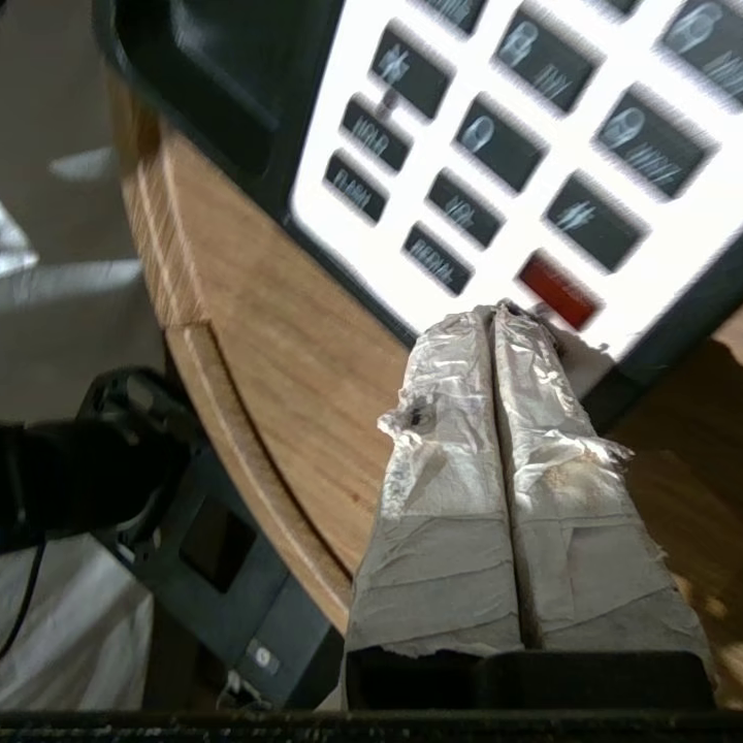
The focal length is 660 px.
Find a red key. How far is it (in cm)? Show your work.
Position in the image: (559, 289)
Edge pixels: (526, 265), (589, 319)
Size in the image = √((589 − 526)² + (319 − 265)²) = 83 px
Physical size ≈ 1.4 cm
Distance = focal length × physical size ÷ size in the image = 660 × 1.4 ÷ 83 = 11.1 cm
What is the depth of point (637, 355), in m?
0.11
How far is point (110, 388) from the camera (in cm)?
54.5
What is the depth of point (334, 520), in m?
0.21
